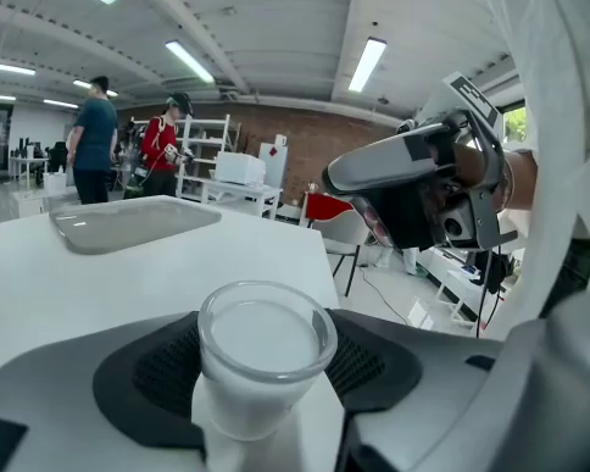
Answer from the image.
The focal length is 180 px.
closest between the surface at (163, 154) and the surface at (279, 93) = surface at (163, 154)
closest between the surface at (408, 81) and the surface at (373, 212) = surface at (373, 212)
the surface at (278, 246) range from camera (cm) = 40.2
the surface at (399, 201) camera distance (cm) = 15.7
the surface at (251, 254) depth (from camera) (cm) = 33.5
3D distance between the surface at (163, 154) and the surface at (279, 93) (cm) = 346.5
